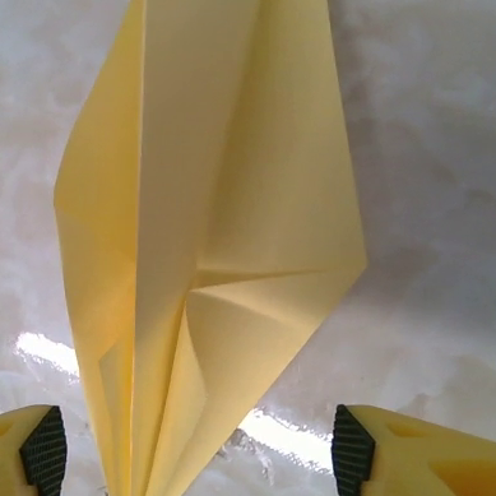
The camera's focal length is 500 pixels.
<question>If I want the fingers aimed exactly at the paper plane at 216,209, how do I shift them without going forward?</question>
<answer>right 0.6 cm and up 1.1 cm</answer>
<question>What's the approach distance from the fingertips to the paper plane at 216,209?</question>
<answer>around 8.0 cm</answer>
